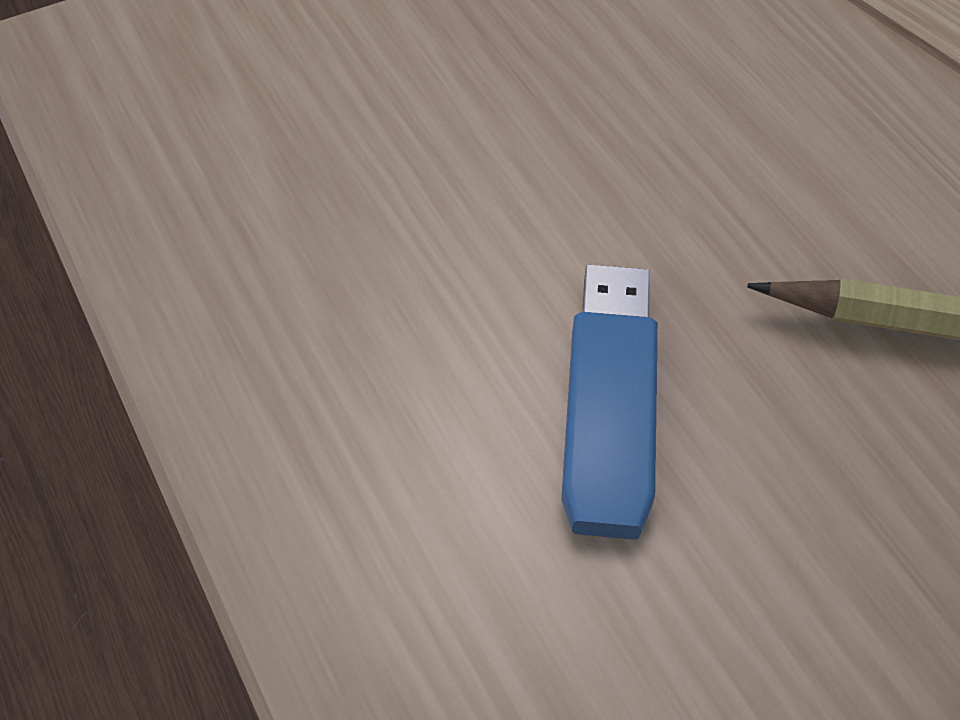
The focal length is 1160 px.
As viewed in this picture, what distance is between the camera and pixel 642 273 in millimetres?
217

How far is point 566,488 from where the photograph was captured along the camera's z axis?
191mm

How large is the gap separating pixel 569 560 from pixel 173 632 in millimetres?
724

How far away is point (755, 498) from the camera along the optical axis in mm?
198

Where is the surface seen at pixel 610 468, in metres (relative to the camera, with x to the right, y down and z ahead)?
(0.022, 0.018, 0.193)

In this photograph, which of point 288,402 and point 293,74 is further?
point 293,74

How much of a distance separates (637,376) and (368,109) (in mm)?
89

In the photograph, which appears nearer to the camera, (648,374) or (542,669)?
(542,669)

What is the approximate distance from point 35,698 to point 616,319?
0.746 metres

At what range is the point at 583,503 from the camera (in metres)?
0.190

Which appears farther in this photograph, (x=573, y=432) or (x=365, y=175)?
(x=365, y=175)

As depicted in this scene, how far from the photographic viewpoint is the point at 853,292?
0.210 m

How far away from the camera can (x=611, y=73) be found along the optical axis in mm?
256

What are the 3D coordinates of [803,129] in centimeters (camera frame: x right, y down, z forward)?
(6.9, -4.9, 24.7)

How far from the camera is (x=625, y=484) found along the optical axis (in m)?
0.191

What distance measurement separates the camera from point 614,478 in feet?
0.630

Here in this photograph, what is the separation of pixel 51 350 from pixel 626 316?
0.874m
